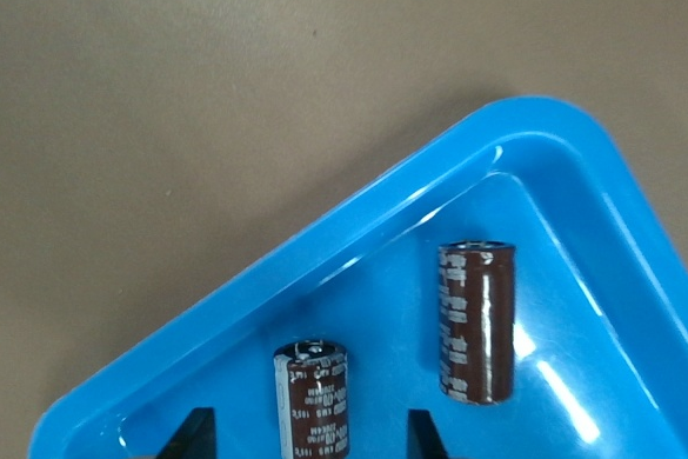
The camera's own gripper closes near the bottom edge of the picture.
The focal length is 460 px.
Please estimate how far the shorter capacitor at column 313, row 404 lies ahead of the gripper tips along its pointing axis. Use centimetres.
approx. 1.4 centimetres
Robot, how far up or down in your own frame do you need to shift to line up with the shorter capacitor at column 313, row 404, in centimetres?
1.0 centimetres up
